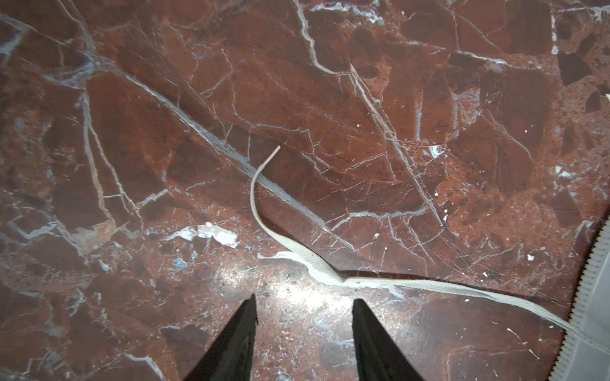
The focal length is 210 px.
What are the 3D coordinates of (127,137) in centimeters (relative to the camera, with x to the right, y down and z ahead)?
(-13.1, -3.6, 15.9)

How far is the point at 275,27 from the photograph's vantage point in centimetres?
15.8

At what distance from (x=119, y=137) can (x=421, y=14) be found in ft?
0.799

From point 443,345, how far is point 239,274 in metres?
0.186

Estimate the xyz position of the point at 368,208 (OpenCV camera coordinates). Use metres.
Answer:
(0.052, 0.014, 0.174)

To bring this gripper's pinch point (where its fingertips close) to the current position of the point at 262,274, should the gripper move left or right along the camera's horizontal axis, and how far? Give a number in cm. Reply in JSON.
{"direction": "left", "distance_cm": 3.3}

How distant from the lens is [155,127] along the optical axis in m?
0.160

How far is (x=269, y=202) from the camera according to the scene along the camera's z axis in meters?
0.169

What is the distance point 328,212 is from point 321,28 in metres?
0.130

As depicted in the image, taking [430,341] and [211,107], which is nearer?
[211,107]

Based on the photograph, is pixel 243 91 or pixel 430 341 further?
pixel 430 341

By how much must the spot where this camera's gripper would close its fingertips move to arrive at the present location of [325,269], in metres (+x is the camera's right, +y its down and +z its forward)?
(0.018, 0.010, 0.082)

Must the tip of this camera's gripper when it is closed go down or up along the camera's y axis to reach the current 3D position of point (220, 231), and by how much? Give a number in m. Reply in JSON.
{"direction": "up", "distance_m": 0.020}

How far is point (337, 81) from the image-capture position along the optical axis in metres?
0.164

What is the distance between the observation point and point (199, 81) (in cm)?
15.9

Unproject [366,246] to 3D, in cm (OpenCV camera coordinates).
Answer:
(5.1, 4.4, 17.6)

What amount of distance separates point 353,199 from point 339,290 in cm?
7.1

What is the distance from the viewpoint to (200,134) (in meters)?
0.162

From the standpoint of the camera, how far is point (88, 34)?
15.2 cm

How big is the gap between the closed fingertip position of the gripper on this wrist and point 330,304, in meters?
0.096

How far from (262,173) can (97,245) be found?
0.447 ft

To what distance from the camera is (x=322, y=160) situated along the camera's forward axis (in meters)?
0.168

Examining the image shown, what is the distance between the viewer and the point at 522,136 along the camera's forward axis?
0.577 ft

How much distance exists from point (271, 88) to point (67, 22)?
148mm
